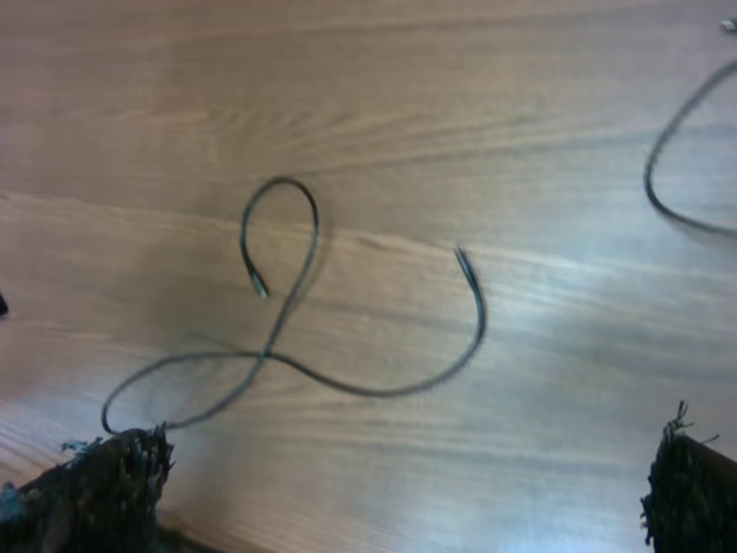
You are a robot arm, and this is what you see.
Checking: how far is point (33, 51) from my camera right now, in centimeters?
Looks like 74.6 centimetres.
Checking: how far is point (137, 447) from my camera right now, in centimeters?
Looks like 8.9 centimetres.
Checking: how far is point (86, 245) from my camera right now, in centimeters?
Looks like 68.1 centimetres.
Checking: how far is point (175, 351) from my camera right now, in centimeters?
Looks like 60.7 centimetres.
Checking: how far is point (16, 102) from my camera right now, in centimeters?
Looks like 75.8 centimetres.
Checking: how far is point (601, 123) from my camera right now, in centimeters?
Looks like 40.8 centimetres.
